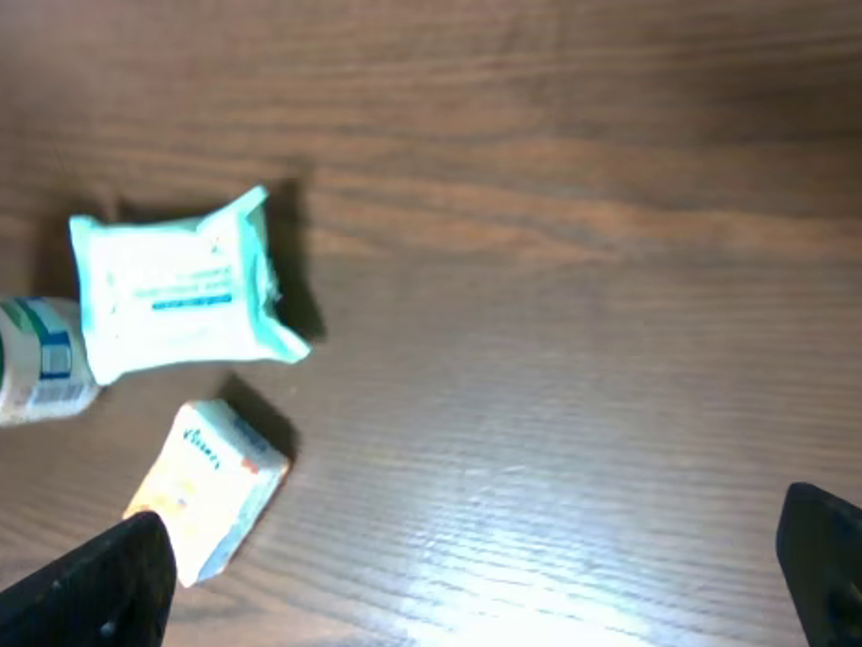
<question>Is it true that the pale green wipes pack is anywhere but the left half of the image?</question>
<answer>no</answer>
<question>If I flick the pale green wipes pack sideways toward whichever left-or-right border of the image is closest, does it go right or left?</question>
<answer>left</answer>
